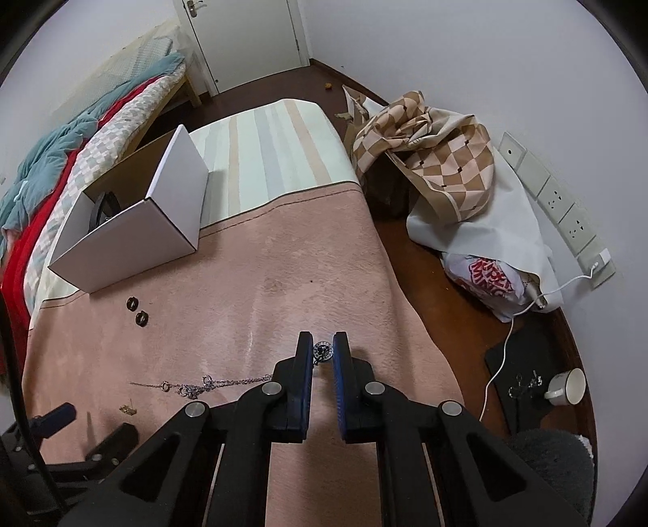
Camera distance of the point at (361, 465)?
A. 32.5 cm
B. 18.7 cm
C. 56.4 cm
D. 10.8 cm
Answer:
D
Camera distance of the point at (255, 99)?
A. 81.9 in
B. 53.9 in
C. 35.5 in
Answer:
B
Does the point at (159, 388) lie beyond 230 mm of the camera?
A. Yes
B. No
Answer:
B
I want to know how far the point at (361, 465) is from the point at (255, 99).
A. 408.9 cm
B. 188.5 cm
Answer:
B
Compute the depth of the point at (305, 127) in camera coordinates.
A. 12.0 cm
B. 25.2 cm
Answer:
B
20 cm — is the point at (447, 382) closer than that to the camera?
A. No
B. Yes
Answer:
B
